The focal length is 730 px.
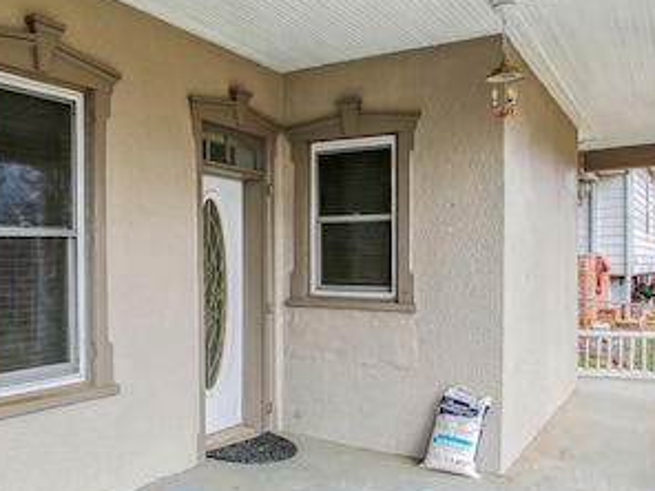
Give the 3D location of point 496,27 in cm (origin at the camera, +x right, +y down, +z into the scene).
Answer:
(100, -133, 497)

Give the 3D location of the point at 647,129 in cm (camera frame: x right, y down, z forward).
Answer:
(344, -123, 908)

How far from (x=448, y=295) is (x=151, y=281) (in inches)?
80.8

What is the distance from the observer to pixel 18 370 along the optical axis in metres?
3.43

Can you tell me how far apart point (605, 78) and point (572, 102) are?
2.84 ft

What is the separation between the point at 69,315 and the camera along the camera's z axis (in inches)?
149

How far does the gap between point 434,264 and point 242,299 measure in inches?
56.3

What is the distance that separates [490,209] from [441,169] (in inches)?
16.9

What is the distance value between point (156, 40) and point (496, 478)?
11.4 ft

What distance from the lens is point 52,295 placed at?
3.69 metres

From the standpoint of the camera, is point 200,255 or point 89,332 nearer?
point 89,332

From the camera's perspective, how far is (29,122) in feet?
11.8

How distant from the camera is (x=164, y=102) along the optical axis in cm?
448

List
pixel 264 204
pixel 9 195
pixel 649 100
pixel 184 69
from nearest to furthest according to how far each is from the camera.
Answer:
1. pixel 9 195
2. pixel 184 69
3. pixel 264 204
4. pixel 649 100

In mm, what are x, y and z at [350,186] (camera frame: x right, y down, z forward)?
(145, -426, 5657)

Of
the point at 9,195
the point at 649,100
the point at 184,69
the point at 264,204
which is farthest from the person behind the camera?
the point at 649,100

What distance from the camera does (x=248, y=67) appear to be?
538cm

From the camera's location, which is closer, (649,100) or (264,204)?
(264,204)

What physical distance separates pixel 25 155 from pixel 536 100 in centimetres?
413

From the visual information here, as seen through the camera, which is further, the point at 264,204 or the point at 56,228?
the point at 264,204

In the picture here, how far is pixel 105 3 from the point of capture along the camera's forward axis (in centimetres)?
402

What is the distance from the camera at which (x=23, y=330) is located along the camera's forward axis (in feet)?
11.4

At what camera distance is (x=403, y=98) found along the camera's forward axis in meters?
5.36
